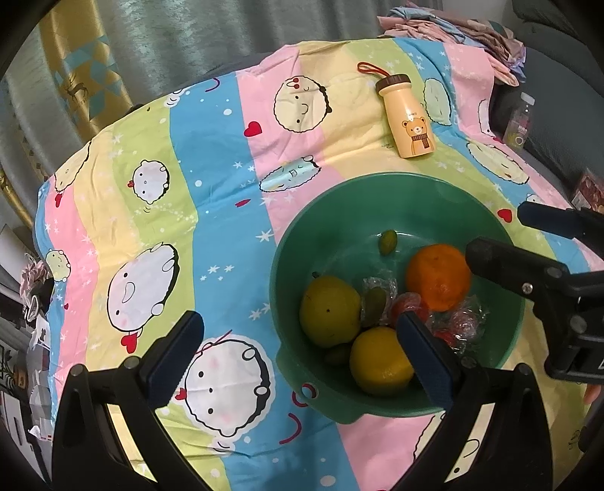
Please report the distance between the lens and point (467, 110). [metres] roughly 0.368 metres
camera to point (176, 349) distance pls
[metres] roughly 0.077 metres
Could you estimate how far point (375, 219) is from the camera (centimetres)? roughly 23.7 centimetres
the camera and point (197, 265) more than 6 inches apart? yes
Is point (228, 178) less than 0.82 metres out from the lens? yes
